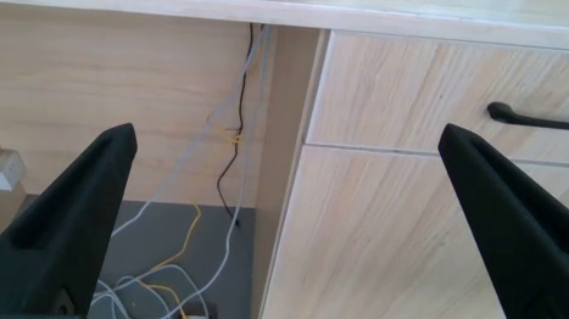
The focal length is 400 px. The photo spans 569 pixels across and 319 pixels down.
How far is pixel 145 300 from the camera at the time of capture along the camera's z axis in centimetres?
111.0

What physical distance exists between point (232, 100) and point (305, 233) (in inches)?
21.12

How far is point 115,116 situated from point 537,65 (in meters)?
0.945

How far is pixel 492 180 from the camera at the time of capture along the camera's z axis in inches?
4.24

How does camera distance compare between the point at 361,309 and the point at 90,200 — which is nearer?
the point at 90,200

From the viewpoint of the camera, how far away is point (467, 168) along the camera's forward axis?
0.121m

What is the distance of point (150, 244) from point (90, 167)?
1186 mm

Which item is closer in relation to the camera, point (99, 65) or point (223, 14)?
point (223, 14)

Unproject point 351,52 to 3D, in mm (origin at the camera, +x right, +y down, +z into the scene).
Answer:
(57, -90, 350)

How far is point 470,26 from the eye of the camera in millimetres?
335

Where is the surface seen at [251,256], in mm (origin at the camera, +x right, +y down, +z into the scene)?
(-97, 289, 1220)

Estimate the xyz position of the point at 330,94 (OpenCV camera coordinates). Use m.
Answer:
(0.043, -0.060, 0.381)

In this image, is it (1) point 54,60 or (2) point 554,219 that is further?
(1) point 54,60

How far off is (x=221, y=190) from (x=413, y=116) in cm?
91.9

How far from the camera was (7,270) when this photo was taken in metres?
0.072

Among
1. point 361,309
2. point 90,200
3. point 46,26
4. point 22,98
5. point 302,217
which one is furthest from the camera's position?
point 22,98

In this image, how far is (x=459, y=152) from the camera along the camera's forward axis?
12.5 cm

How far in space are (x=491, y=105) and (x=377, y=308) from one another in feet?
1.526

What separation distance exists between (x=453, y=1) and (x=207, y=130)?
0.810 m

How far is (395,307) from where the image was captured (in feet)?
2.394

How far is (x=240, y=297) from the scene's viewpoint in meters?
1.144

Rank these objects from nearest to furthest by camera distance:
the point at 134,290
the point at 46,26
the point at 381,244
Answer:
the point at 381,244, the point at 46,26, the point at 134,290

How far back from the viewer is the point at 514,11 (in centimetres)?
35.2
